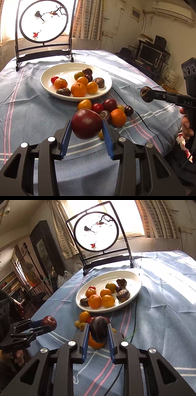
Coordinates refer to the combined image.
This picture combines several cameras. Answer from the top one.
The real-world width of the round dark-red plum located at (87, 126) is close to 3.8 cm.
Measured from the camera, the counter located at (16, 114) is 19.7 cm away.
